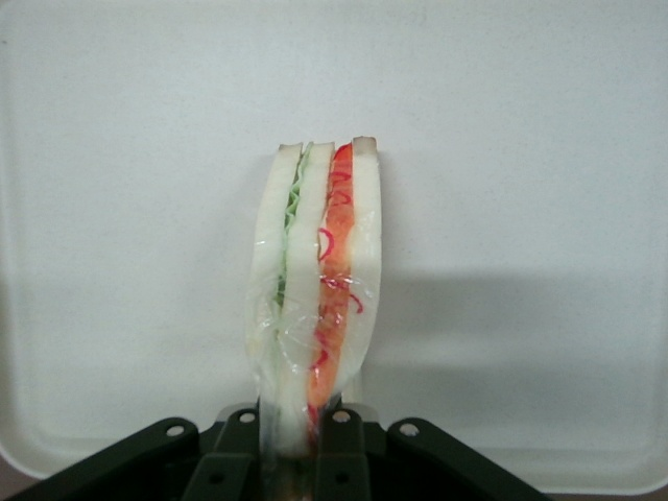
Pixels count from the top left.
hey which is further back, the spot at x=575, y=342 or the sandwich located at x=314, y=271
I think the spot at x=575, y=342.
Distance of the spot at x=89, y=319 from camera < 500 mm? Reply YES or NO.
YES
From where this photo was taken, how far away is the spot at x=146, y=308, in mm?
221 mm or so.
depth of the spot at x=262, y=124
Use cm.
Its depth is about 20.7 cm.
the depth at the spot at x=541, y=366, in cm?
It's 21.7 cm away.
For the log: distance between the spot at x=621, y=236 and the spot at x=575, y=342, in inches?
~2.4 in
